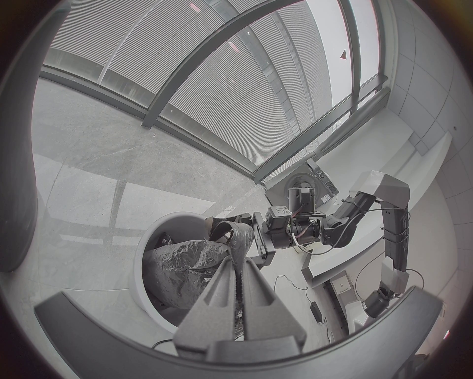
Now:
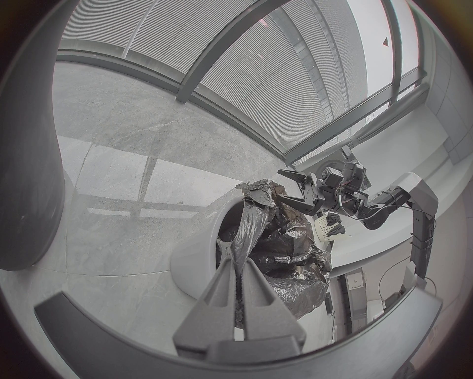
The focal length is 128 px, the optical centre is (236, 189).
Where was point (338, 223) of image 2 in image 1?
hidden
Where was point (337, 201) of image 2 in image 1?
moved
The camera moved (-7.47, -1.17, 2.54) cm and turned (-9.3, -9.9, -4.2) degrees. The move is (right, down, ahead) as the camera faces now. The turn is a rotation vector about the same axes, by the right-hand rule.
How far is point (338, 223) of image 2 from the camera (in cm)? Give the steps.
In image 1: hidden, so can't triangulate
Depth by eye ≈ 116.1 cm
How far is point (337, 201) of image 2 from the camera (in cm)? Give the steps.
In image 1: it moved, so can't triangulate
Depth by eye ≈ 22.3 cm
